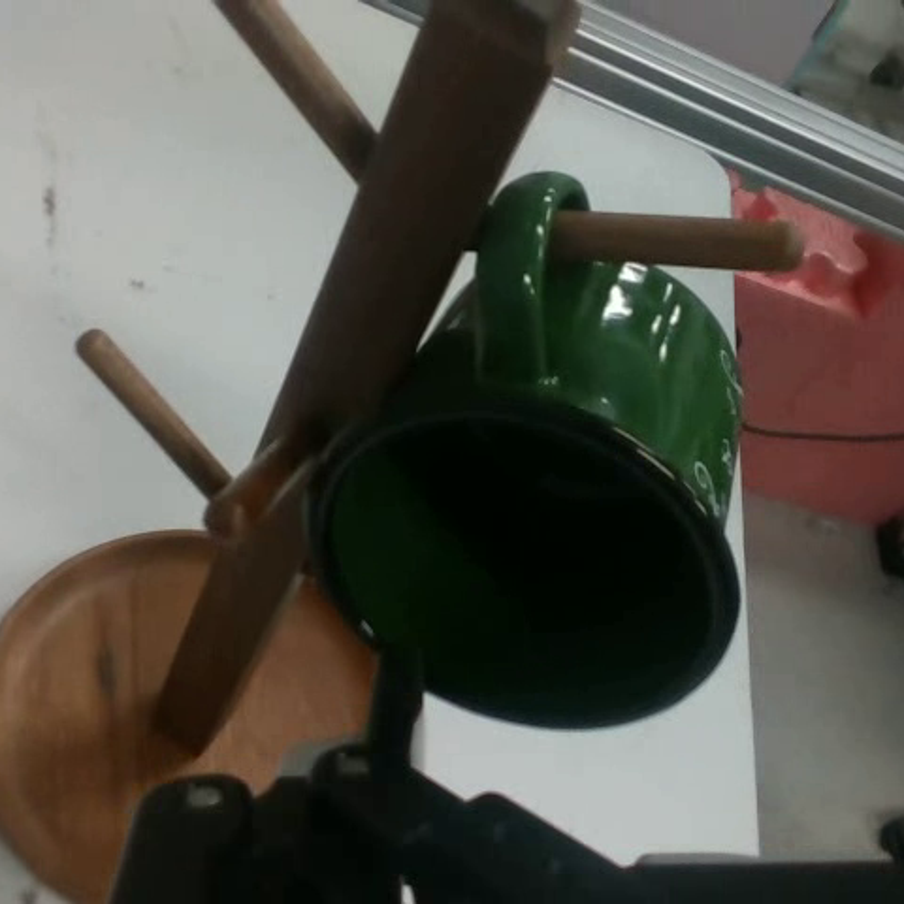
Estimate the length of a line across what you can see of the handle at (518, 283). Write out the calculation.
Actual size ≈ 4.3 cm
Opposite edges: (494, 381), (546, 173)
Size in the image = √((546 − 494)² + (381 − 173)²) = 214 px
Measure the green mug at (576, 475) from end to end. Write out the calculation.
Actual size ≈ 10.6 cm
Opposite edges: (433, 690), (696, 297)
Size in the image = √((696 − 433)² + (690 − 297)²) = 473 px
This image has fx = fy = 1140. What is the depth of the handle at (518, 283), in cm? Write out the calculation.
Depth = focal length × actual size / size in the image = 1140 × 4.3 / 214 = 22.9 cm
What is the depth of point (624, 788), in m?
0.488
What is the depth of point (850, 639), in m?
1.374
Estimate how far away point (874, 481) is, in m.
1.421
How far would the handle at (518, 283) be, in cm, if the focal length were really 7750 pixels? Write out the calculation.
Depth = focal length × actual size / size in the image = 7750 × 4.3 / 214 = 155.7 cm
